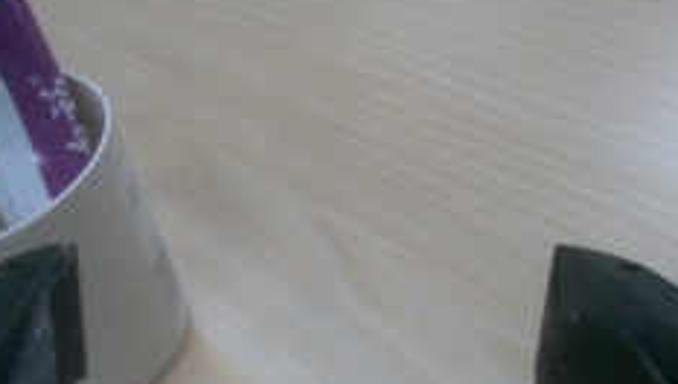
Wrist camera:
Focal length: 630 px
Question: How far away does the surface at (94, 149) sit from the point where this was shot? Write numbers in words.
Answer: one hundred eighty-eight millimetres

Question: How far away does the surface at (347, 295) sit from the point where this was shot? Write numbers in words.
Answer: two hundred forty-one millimetres

Question: How far away does the surface at (321, 141) sit from the point where this was shot? Write numbers in words.
Answer: three hundred four millimetres

Question: How far away does the surface at (382, 315) sit from the point where this was shot? Write numbers in words.
Answer: two hundred thirty-four millimetres

Question: How far away does the surface at (478, 257) sit from the point where this was shot? Write numbers in words.
Answer: two hundred forty-nine millimetres

